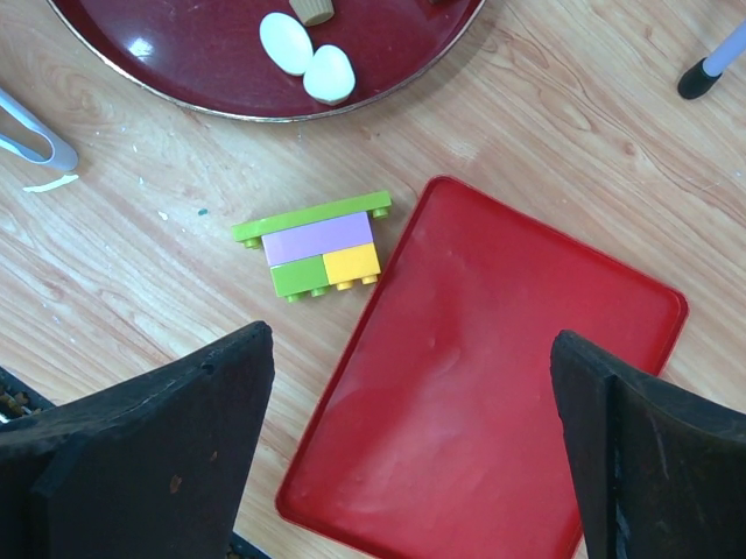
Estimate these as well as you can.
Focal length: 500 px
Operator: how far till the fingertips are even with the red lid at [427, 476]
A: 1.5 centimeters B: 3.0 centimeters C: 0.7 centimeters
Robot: B: 3.0 centimeters
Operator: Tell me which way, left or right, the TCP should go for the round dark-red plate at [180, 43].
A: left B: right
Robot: A: left
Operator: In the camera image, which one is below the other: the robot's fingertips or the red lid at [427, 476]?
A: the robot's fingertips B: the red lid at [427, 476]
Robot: B: the red lid at [427, 476]
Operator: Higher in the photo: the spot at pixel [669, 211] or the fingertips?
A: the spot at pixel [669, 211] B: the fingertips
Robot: A: the spot at pixel [669, 211]
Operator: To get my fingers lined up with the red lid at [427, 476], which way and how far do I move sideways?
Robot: Right by 0.3 centimeters
